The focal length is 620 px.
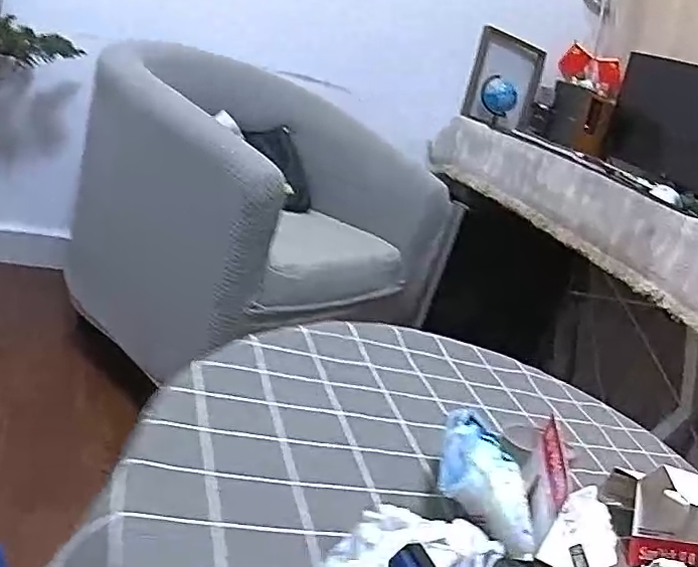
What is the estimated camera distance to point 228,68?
1.460 m

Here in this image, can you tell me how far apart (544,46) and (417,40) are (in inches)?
18.15

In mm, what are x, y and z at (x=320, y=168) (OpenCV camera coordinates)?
(-63, -283, 1510)

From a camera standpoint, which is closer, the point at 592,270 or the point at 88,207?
the point at 88,207

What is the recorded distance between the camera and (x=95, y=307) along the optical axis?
1149 mm

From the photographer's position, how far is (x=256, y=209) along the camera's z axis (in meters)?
0.914

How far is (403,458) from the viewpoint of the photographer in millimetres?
329

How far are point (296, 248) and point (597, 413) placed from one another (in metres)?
0.762

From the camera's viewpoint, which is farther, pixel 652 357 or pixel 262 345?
pixel 652 357

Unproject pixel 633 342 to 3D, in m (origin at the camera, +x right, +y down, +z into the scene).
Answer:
(0.815, 0.130, 1.619)

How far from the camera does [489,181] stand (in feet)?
5.315

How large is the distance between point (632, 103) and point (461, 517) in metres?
1.801

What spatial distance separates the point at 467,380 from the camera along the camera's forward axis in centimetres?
45.7

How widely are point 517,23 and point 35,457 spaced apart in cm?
178.5

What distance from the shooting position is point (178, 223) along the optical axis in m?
0.984

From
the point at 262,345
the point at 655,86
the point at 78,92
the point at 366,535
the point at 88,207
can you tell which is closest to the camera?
the point at 366,535

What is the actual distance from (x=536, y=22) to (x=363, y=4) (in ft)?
1.940

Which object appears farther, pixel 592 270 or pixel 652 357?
pixel 592 270

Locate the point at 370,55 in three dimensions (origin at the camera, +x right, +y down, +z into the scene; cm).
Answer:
(8.8, -64.9, 169.0)

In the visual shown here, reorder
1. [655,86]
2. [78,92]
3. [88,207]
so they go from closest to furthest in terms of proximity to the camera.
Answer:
[88,207], [78,92], [655,86]

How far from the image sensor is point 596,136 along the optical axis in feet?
5.941

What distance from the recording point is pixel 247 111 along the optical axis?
1.479m

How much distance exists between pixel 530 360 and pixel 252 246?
1.290 metres
